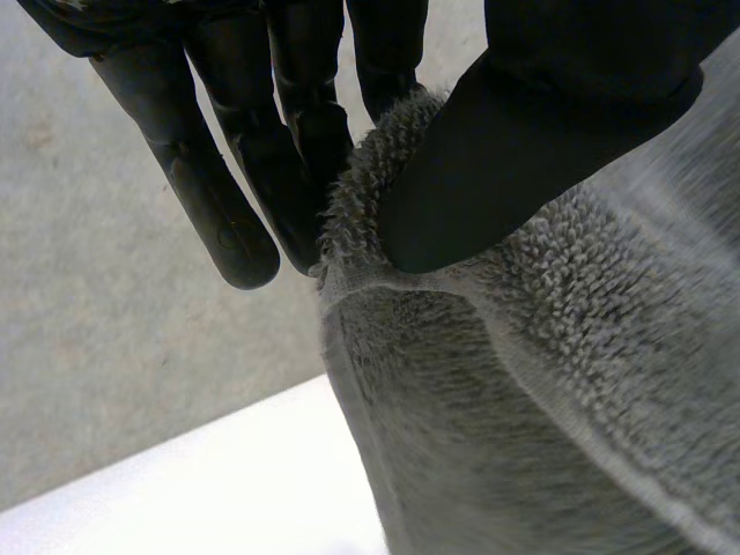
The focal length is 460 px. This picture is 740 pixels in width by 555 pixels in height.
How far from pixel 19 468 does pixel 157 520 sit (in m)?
0.247

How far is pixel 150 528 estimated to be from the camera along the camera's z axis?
1.335ft

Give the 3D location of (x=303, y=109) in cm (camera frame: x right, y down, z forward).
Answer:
(-2.1, -5.5, 14.3)

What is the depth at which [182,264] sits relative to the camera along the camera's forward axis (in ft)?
1.968

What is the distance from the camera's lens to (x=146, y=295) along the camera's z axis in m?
0.582

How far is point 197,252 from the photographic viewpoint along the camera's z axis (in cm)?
60.7

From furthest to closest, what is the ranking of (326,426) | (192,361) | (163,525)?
(192,361) > (326,426) > (163,525)

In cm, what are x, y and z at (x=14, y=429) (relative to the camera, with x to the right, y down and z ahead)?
(-42.0, 17.5, 52.9)

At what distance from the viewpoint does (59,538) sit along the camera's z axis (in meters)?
0.436

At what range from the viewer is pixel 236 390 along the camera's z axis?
630mm

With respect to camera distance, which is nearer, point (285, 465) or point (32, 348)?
point (285, 465)

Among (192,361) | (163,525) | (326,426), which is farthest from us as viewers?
(192,361)

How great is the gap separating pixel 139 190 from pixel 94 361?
0.730 feet

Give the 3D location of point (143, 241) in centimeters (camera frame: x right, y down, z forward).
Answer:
(-29.2, -5.2, 58.1)

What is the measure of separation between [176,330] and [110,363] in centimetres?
8.7

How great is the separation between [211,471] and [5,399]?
269mm

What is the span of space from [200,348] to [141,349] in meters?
0.072

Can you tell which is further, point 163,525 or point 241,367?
point 241,367

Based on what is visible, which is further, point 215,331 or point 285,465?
point 215,331

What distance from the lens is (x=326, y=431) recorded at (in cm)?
49.1

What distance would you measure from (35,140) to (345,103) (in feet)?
1.326

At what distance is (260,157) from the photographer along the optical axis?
132mm

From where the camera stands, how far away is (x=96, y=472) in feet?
1.827
